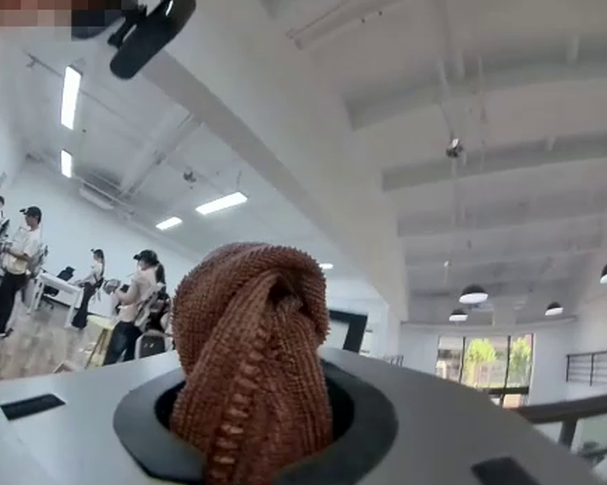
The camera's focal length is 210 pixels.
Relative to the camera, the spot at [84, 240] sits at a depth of 160in.
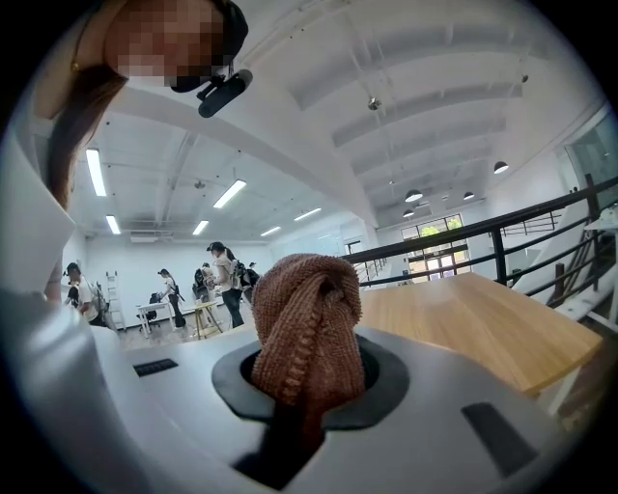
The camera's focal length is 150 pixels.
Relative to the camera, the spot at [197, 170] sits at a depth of 110in.
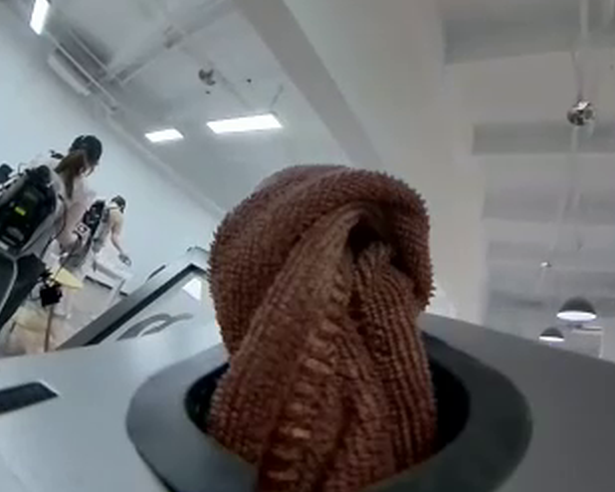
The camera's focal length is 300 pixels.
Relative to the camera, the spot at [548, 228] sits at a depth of 154in.
